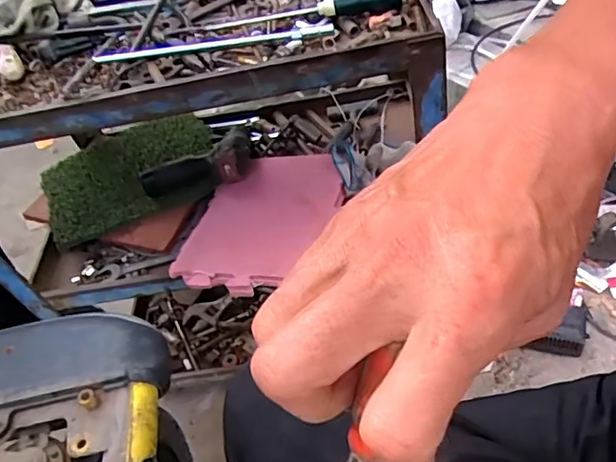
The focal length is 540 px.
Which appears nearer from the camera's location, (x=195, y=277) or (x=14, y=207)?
(x=195, y=277)

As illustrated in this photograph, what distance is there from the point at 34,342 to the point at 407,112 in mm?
711

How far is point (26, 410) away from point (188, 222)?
16.94 inches

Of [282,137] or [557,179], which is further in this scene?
[282,137]

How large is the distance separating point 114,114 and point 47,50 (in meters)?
0.165

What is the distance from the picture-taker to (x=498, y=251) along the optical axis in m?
0.163

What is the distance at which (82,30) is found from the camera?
27.26 inches

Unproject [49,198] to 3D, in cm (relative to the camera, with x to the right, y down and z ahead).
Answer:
(-41.6, -5.2, 90.8)

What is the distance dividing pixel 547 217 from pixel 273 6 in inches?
24.58

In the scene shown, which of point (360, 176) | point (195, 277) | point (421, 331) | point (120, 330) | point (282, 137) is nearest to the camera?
point (421, 331)

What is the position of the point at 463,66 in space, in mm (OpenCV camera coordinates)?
(383, -405, 1315)

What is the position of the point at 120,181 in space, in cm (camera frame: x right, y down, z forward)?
(-30.9, -8.2, 92.4)

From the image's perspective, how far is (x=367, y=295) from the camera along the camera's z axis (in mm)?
170

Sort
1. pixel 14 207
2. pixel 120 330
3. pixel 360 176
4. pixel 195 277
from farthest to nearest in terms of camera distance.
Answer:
pixel 14 207, pixel 360 176, pixel 195 277, pixel 120 330

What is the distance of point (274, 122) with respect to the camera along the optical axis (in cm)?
99.9

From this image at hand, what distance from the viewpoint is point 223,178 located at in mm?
887

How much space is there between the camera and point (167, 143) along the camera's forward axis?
0.950 m

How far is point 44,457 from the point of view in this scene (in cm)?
49.8

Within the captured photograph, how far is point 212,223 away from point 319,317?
0.658 m

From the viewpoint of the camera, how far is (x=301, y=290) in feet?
0.620

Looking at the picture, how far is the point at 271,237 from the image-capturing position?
0.770 meters

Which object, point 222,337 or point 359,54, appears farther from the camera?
point 222,337

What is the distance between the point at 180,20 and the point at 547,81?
60.3 centimetres
